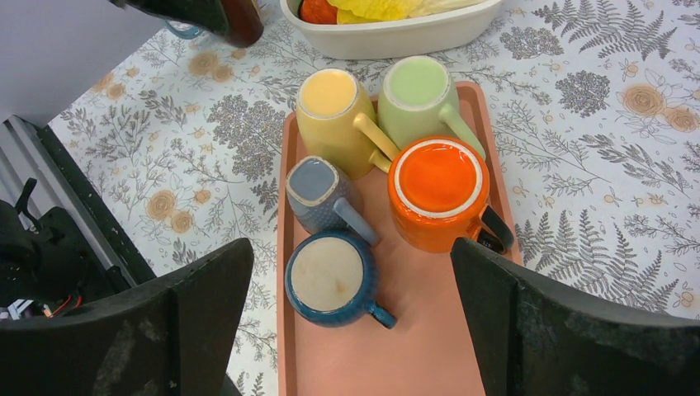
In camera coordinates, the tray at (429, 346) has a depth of 32.7cm.
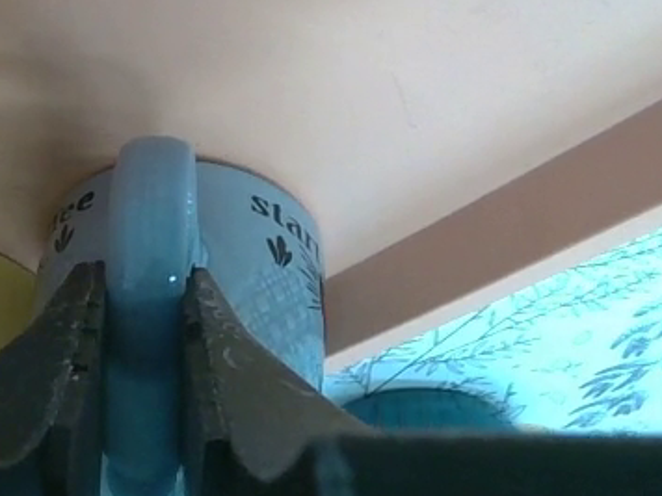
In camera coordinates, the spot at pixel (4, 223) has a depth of 19.3cm.
